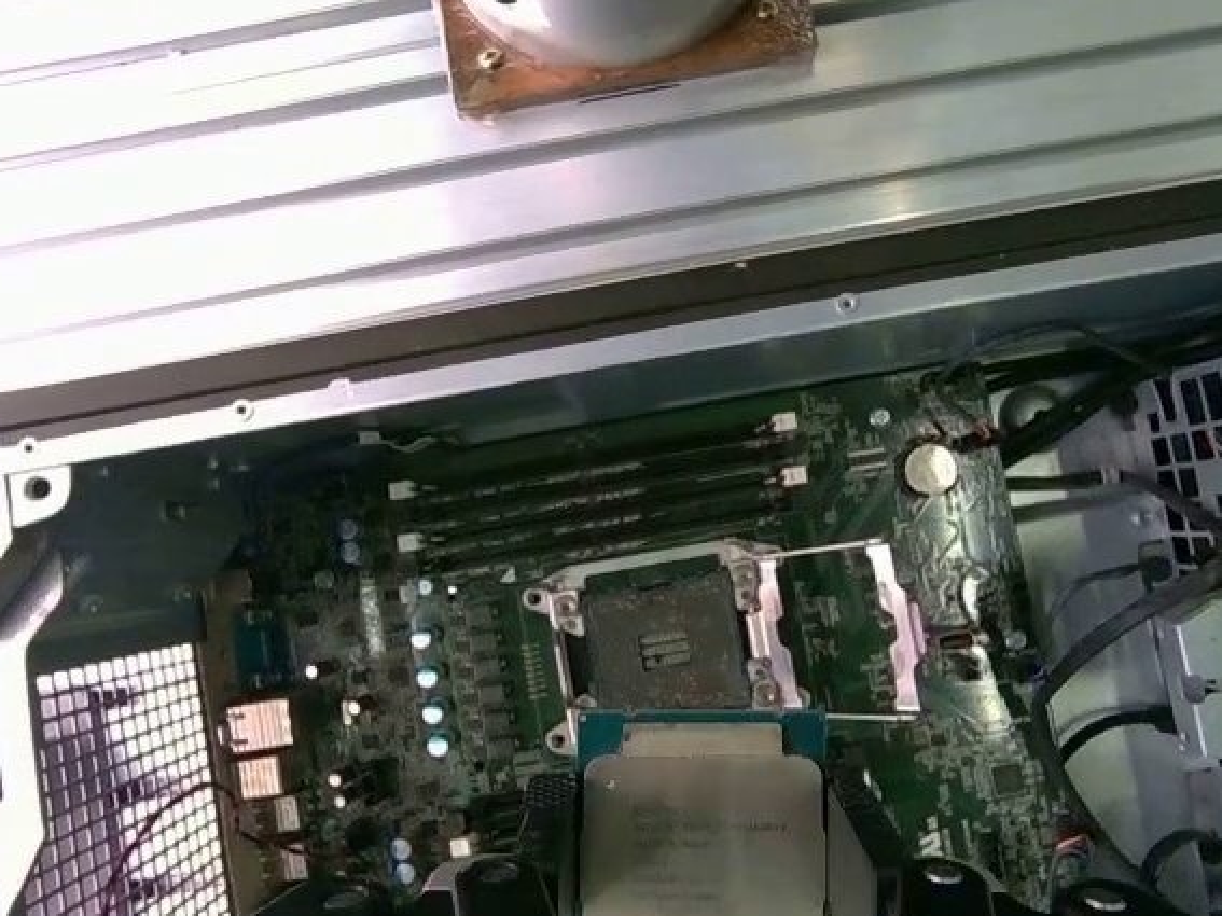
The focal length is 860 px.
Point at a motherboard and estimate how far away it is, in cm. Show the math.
Position in the image: (792, 550)
Edge pixels: (233, 639), (1026, 639)
Span in pixels = 1026 - 233 = 793 px
Actual span ≈ 30.6 cm
Depth = focal length × actual span / span in pixels = 860 × 30.6 / 793 = 33.2 cm
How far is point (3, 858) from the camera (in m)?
0.198
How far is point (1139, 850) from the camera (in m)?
0.338
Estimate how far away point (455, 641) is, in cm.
33.4
